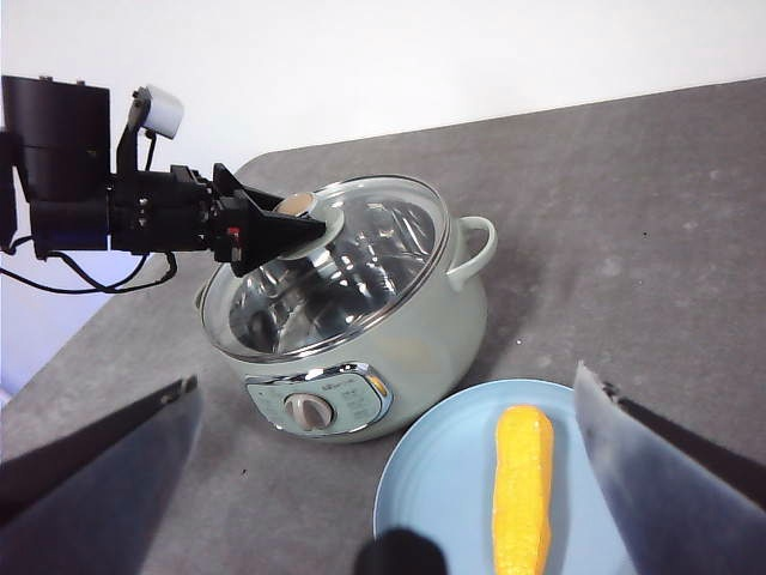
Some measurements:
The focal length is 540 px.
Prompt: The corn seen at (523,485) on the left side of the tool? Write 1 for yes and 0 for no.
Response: 0

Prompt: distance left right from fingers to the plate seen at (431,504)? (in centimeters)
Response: Looks like 3.0 cm right.

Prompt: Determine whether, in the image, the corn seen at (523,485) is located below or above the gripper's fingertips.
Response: The corn seen at (523,485) appears below the gripper's fingertips in the image.

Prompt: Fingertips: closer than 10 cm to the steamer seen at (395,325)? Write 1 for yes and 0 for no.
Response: 0

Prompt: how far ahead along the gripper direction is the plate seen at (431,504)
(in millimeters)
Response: I'd say 211 mm.

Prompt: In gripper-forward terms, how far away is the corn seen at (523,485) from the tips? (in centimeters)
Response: Approximately 17.5 cm.

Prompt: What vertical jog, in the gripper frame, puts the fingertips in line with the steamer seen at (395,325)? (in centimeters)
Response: Shift 10.1 cm down.

